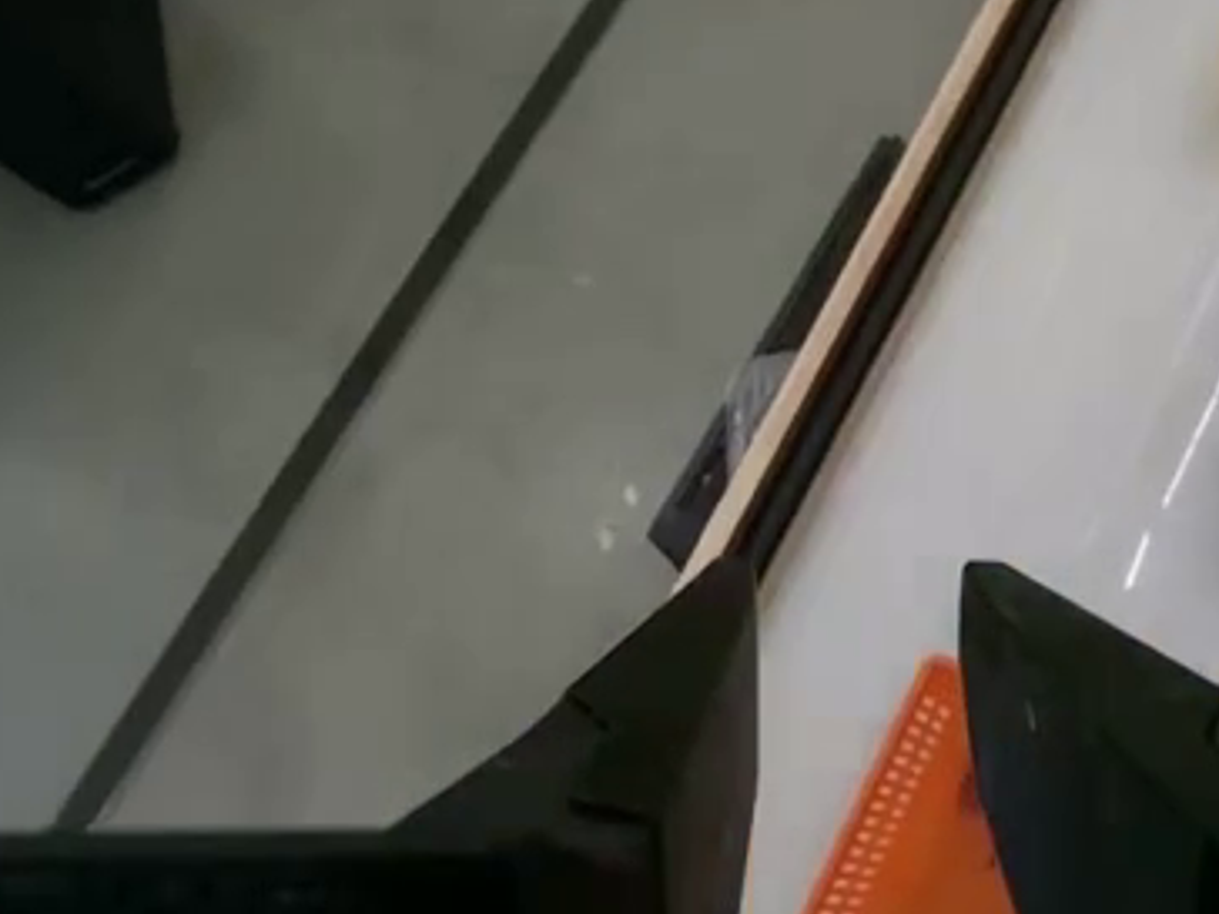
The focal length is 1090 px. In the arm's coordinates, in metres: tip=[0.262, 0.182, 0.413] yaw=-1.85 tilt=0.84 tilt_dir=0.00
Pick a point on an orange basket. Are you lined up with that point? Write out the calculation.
Orange basket: pixel (905, 862)
Where the gripper would land if lowered straight down: (1082, 861)
Offset right in the picture ≈ -0.077 m
Offset up in the picture ≈ 0.002 m
Picture right, in the arm's axes = (cos(yaw), sin(yaw)) = (cos(-1.85), sin(-1.85)) = (-0.276, -0.961)
Picture up, in the arm's axes = (-sin(yaw), cos(yaw)) = (0.961, -0.276)
Move = offset right × picture right + offset up × picture up = -0.077 × (-0.276, -0.961) + 0.002 × (0.961, -0.276) = (0.023, 0.073) m
New position = tip + move = (0.262, 0.182) + (0.023, 0.073) = (0.285, 0.255) m
Distance to move = √(0.023² + 0.073²) = 0.077 m
Lined up (within 0.02 m)? 0.077 ≥ 0.02, so no
